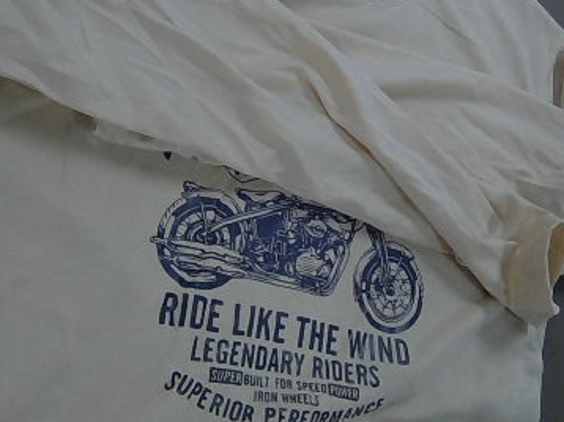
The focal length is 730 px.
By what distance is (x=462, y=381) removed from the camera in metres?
0.45

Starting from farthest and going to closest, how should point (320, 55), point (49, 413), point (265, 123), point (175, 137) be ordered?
point (320, 55) → point (265, 123) → point (175, 137) → point (49, 413)

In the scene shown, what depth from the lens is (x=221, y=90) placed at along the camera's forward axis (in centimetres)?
40.5

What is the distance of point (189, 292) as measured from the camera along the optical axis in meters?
0.38

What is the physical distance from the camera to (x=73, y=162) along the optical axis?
36.3 cm

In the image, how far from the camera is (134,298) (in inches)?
14.33

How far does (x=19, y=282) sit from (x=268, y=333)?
12.9cm

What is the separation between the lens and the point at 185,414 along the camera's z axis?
36.5 centimetres

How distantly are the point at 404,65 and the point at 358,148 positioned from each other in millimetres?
74

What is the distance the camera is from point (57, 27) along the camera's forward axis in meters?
0.37

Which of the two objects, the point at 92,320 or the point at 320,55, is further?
the point at 320,55

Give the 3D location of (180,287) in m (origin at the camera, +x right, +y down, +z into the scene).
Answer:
(-0.051, 0.039, 0.376)

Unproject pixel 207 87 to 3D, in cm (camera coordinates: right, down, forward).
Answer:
(-4.0, -6.7, 40.2)

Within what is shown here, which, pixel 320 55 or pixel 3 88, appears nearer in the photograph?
pixel 3 88

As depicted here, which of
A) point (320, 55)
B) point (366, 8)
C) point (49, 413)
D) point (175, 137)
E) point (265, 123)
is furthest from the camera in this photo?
point (366, 8)

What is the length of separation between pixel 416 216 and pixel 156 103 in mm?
174

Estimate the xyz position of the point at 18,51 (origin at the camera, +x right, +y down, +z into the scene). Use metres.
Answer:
(-0.123, -0.075, 0.353)

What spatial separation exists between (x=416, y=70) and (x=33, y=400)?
0.997ft

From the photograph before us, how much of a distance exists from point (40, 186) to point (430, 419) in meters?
0.26

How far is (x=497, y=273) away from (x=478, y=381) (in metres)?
0.07

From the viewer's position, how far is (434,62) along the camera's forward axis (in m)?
0.49

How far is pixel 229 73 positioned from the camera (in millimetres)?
405

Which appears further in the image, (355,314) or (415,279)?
(415,279)
